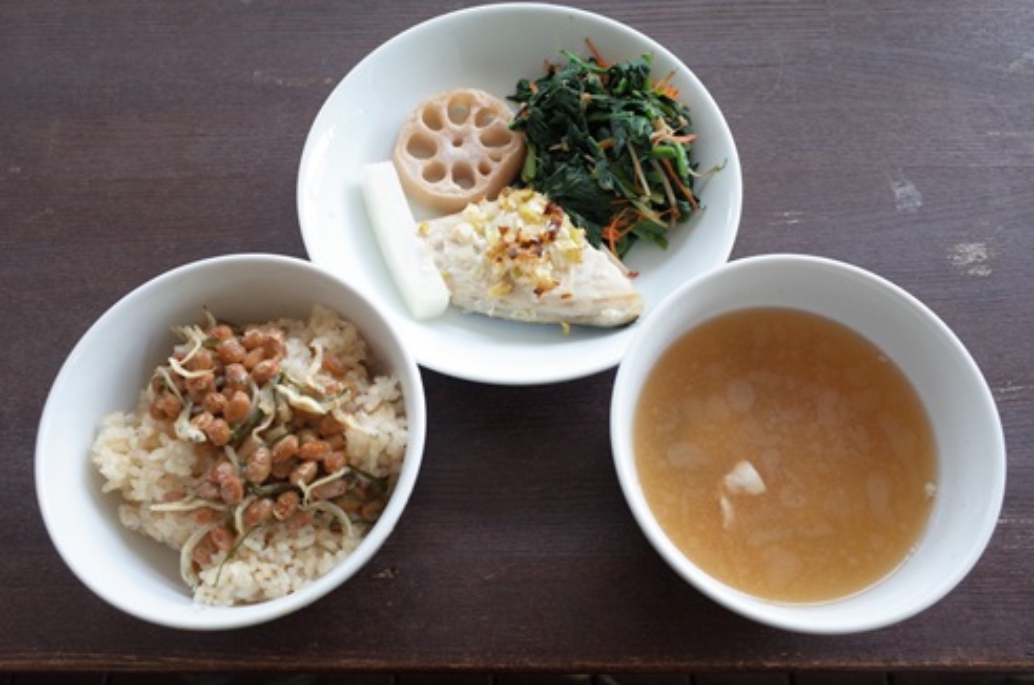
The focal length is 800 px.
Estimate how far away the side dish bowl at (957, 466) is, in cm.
32.9
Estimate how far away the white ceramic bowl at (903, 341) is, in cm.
32.9
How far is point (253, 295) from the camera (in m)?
0.298
